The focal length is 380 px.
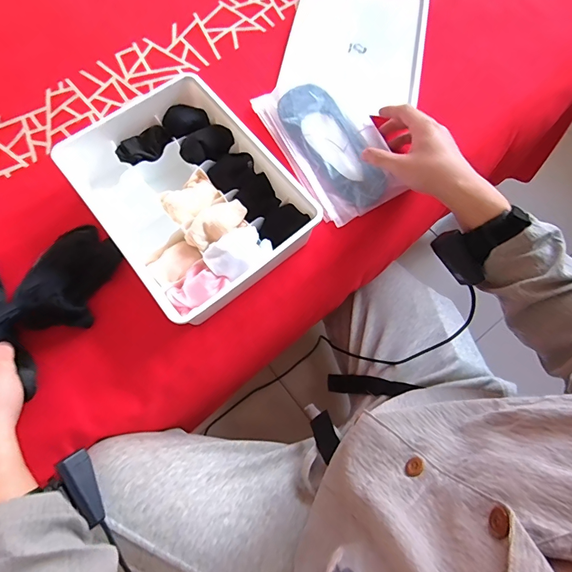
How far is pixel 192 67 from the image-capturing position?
0.615 m

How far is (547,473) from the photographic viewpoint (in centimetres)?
22.6

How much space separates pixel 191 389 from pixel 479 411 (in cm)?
33.4

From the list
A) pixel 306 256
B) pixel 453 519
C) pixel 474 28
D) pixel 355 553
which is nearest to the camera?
pixel 453 519

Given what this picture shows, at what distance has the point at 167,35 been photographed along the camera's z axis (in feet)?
2.089

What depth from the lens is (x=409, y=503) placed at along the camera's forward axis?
0.909ft

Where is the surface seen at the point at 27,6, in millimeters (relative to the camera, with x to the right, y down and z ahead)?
(-442, -478, 644)

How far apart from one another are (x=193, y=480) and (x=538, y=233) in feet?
1.562

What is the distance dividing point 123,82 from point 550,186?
152.8cm

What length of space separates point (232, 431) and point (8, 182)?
3.060 feet

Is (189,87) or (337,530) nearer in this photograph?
(337,530)

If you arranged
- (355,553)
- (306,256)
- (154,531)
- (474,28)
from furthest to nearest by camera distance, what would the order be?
(474,28) > (306,256) > (154,531) > (355,553)

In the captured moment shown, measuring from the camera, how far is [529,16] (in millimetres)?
625

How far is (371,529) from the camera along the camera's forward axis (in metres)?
0.275

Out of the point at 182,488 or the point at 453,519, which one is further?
the point at 182,488

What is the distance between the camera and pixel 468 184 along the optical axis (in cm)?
43.3

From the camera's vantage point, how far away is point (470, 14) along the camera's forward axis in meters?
0.618

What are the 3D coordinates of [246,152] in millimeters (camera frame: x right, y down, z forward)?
(-53, -180, 505)

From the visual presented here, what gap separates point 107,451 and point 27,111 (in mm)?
524

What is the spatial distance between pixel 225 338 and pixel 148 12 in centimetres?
58.5

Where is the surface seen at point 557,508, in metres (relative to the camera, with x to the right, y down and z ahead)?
(0.149, 0.122, 0.207)

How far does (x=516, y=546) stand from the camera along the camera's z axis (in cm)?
19.1
